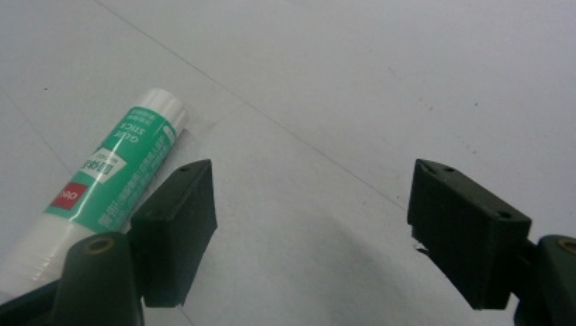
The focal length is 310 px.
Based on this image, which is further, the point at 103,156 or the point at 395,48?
the point at 395,48

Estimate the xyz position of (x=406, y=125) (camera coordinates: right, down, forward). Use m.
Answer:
(0.067, -0.021, 0.174)

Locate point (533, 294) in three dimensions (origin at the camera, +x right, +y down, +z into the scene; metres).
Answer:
(0.051, 0.027, 0.064)

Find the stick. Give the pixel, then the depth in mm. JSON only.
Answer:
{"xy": [99, 187], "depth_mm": 112}

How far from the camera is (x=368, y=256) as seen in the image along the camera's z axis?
0.420ft

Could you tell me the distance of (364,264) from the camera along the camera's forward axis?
4.96 inches

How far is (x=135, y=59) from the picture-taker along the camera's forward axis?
198mm

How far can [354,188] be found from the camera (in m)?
0.15

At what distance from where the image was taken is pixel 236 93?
0.597ft

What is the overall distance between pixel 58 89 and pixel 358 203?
185mm

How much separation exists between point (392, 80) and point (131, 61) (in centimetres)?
17.0

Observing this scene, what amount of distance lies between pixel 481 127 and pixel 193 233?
0.17 m

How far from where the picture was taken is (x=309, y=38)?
220 millimetres

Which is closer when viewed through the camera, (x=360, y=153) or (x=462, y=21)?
(x=360, y=153)

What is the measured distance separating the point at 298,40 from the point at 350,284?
0.17m

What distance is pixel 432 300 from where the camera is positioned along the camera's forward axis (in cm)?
11.9

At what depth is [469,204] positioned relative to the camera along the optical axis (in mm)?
73
